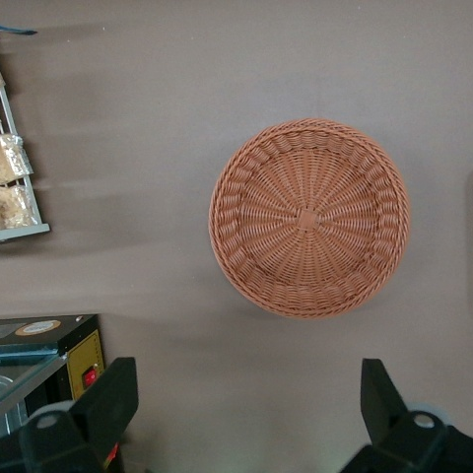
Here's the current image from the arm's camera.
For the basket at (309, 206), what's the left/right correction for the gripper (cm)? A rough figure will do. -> 6 cm to the right
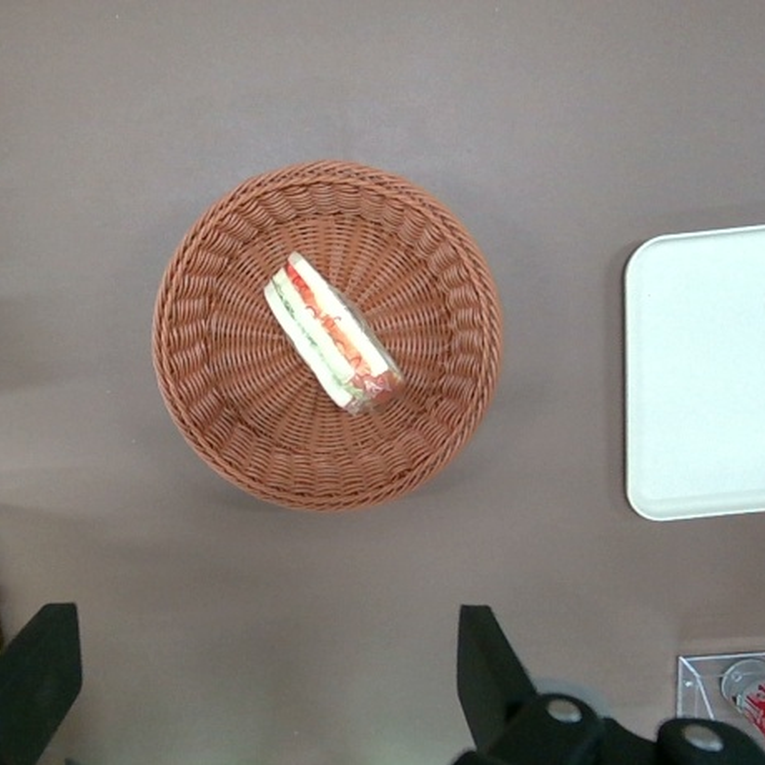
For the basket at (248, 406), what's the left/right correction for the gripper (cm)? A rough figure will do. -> 5 cm to the left
